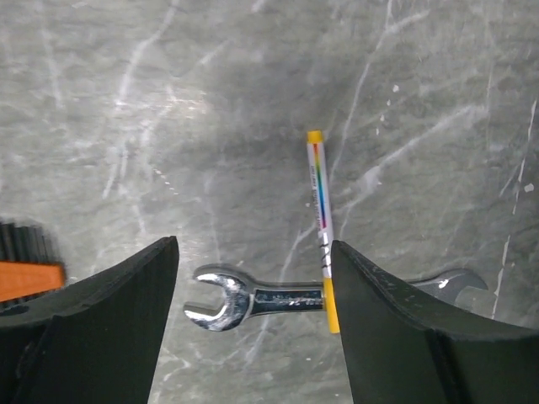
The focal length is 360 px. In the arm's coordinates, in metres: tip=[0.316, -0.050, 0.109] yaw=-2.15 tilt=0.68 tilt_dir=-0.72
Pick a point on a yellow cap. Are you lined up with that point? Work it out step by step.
Yellow cap: at (315, 134)
Going straight down, the gripper lands at: (244, 199)
Gap right in the picture: about 0.045 m
Gap up in the picture: about 0.043 m
Picture right, in the arm's axes = (cos(yaw), sin(yaw)) = (cos(-2.15), sin(-2.15)) = (-0.547, -0.837)
Picture up, in the arm's axes = (-sin(yaw), cos(yaw)) = (0.837, -0.547)
Move = gap right * picture right + gap up * picture up = 0.045 * (-0.547, -0.837) + 0.043 * (0.837, -0.547) = (0.011, -0.061) m
New position = tip + move = (0.316, -0.050) + (0.011, -0.061) = (0.327, -0.111) m
Length of the move = sqrt(0.011^2 + (-0.061)^2) = 0.062 m
Lined up (within 0.02 m)? 0.062 >= 0.02, so no
